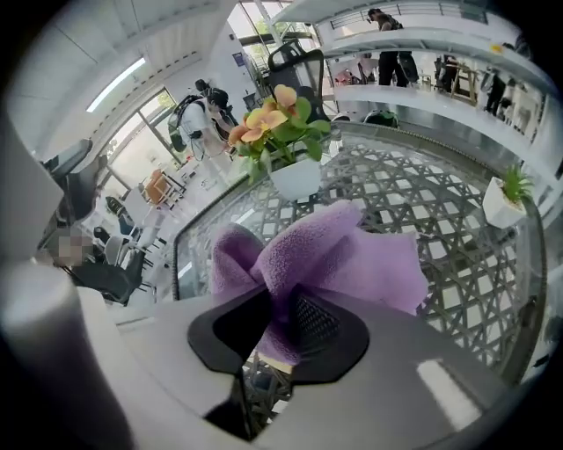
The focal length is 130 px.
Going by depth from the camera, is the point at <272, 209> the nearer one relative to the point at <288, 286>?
No.
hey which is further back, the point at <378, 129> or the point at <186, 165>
The point at <186, 165>.
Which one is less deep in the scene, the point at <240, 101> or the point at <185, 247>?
The point at <185, 247>.
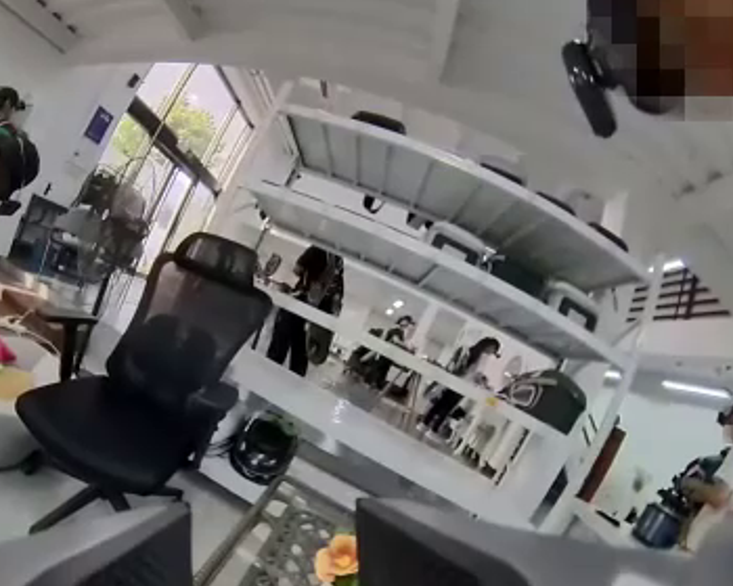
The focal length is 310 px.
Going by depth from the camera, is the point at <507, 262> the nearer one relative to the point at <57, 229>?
Yes.
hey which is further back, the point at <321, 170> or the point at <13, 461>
The point at <321, 170>.
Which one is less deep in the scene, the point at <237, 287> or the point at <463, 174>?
The point at <237, 287>.
